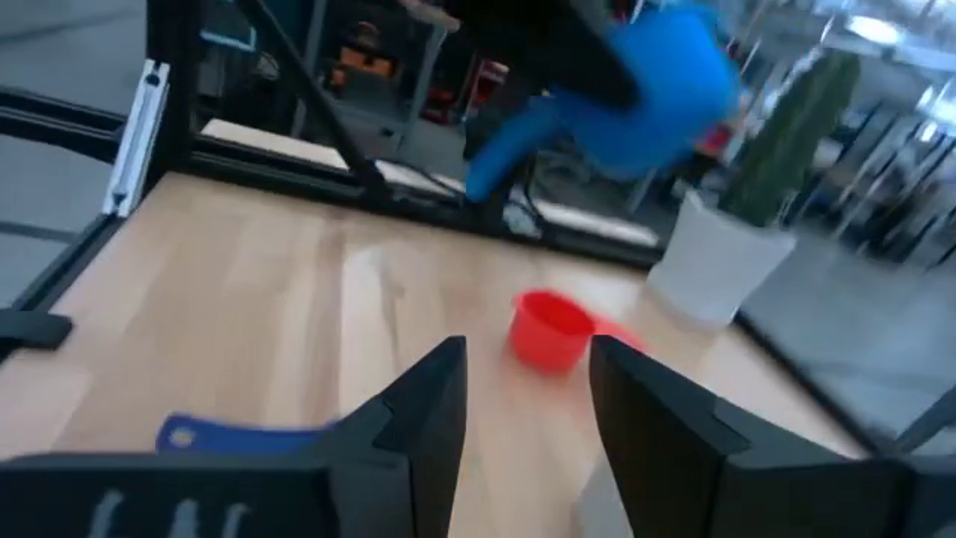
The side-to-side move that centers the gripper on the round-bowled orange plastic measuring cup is 0.06 m right.
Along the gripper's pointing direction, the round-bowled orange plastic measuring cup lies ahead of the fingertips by 0.30 m.
